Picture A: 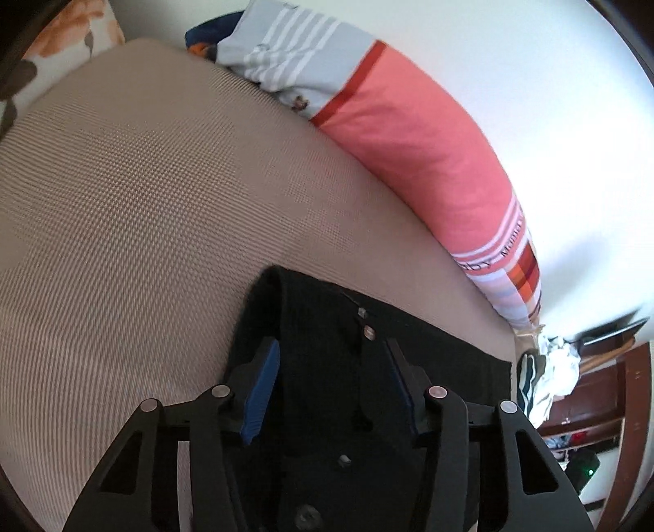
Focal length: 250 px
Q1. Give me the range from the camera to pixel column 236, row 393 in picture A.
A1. 73 mm

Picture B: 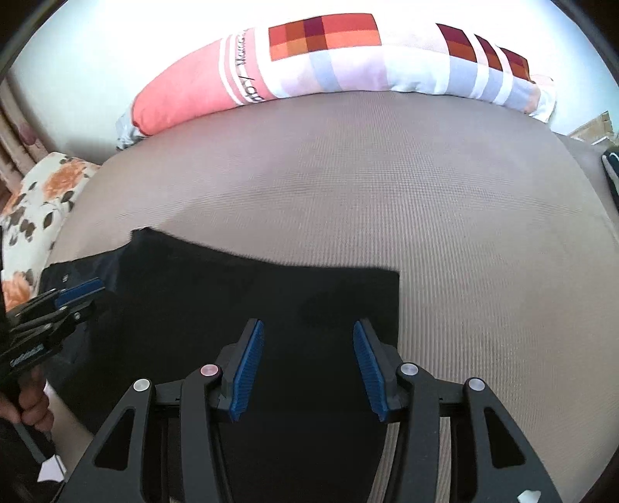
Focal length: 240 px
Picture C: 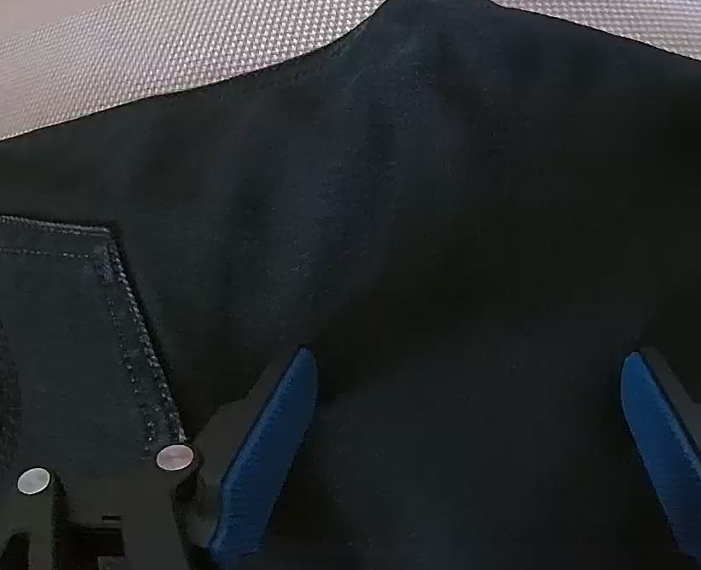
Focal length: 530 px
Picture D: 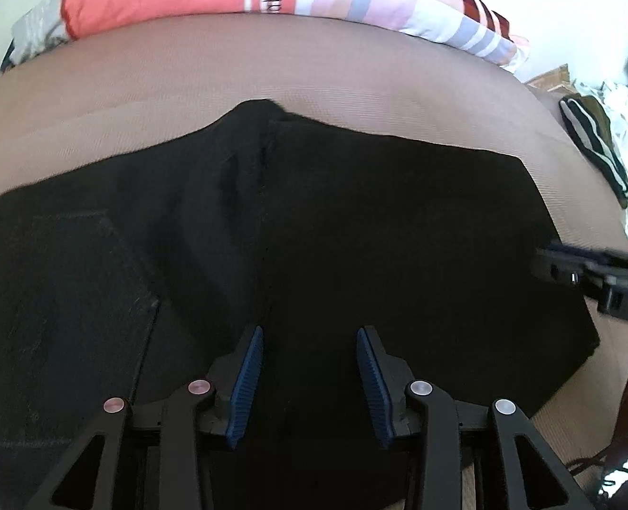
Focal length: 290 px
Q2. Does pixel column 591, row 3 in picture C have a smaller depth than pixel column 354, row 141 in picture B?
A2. yep

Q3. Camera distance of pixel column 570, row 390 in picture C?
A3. 113 mm

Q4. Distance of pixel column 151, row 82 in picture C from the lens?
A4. 184 mm

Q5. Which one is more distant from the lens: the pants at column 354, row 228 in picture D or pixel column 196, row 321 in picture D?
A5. the pants at column 354, row 228 in picture D

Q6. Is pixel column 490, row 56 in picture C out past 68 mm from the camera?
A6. yep

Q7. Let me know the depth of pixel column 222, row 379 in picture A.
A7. 123 mm

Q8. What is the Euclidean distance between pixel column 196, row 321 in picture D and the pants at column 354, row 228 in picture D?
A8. 96 mm

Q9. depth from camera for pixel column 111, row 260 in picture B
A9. 222 mm

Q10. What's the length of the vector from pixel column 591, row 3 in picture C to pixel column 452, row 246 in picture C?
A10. 120 mm

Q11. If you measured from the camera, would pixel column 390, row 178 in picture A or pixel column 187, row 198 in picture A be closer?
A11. pixel column 187, row 198 in picture A

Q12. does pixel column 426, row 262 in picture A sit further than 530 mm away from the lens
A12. nope

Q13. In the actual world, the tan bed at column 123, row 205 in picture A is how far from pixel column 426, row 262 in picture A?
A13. 335 mm

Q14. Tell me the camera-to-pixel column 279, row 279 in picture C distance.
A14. 131 mm

